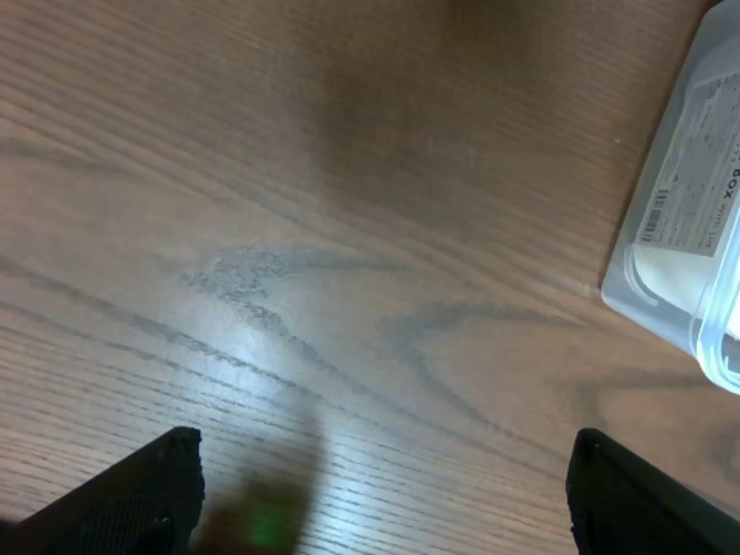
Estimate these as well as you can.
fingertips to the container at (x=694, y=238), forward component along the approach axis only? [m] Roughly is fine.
0.12

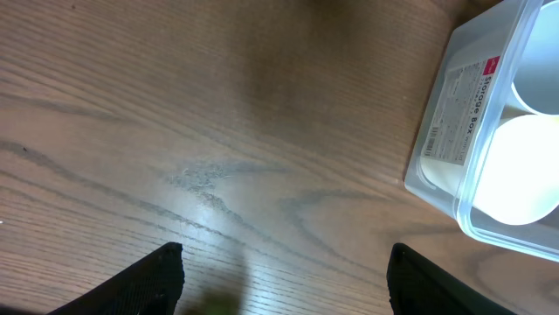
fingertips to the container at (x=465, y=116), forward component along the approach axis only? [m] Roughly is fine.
0.12

